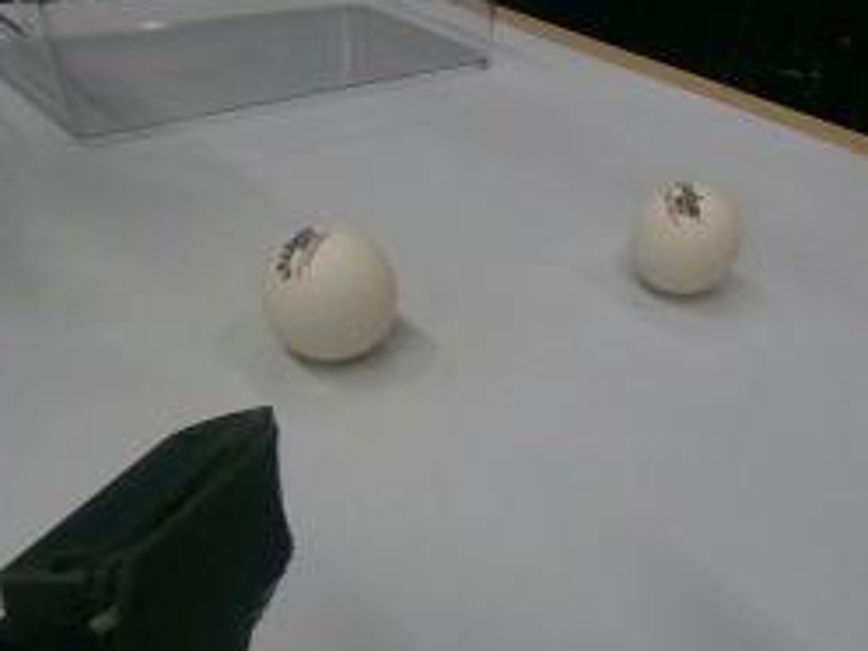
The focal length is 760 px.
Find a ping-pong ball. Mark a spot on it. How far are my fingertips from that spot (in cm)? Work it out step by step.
Where the fingertips would meet: pixel (587, 449), depth: about 11.2 cm
Ping-pong ball: pixel (330, 281), depth: about 21.2 cm
Ahead = object depth - fingertip depth = 21.2 - 11.2 = 10.0 cm
Right of the fingertips: about -6.4 cm
Down from the fingertips: about -4.1 cm
Total distance = sqrt(ahead^2 + right^2 + down^2) = sqrt(10.0^2 + (-6.4)^2 + (-4.1)^2) = 12.6 cm
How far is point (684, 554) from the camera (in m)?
0.19
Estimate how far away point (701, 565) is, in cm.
18.8
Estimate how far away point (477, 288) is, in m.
0.28
